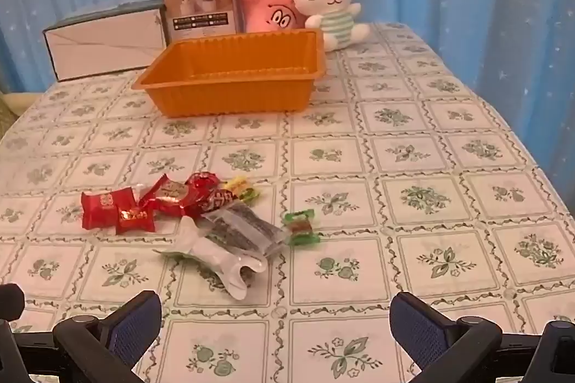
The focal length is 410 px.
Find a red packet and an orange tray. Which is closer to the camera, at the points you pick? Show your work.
Red packet: at (167, 197), depth: about 42.1 cm
Orange tray: at (280, 78), depth: about 52.0 cm
Compare the depths: 42.1 < 52.0
Answer: red packet
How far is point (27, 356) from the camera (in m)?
0.08
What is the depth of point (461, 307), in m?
0.31
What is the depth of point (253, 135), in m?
0.55
